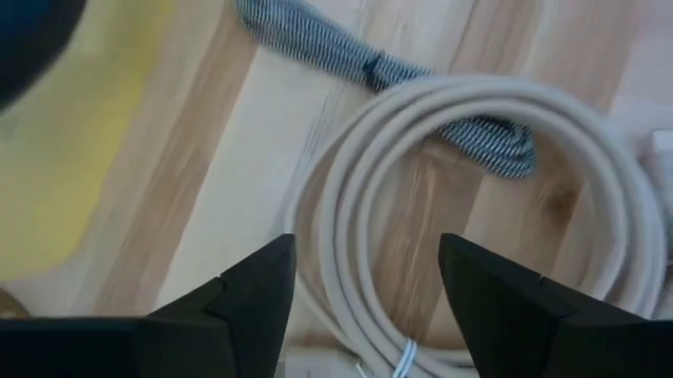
which farther point (402, 342) vs point (471, 277):
point (402, 342)
distance between point (95, 301) and point (485, 161):
21 centimeters
point (402, 342) ↔ point (197, 239) distance:
11 centimeters
viewer distance to point (101, 189):
18 centimeters
point (485, 161) depth from viewpoint:
16 centimeters
